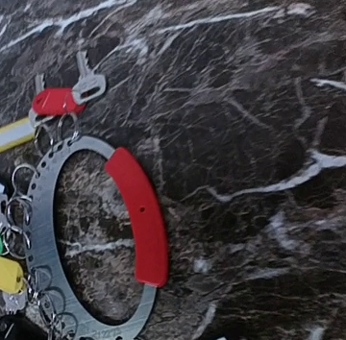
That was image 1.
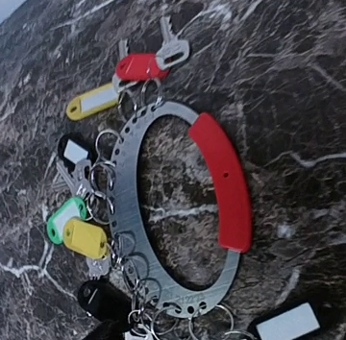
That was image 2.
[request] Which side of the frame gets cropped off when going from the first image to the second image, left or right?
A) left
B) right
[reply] B) right
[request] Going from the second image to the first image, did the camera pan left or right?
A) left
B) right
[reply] B) right
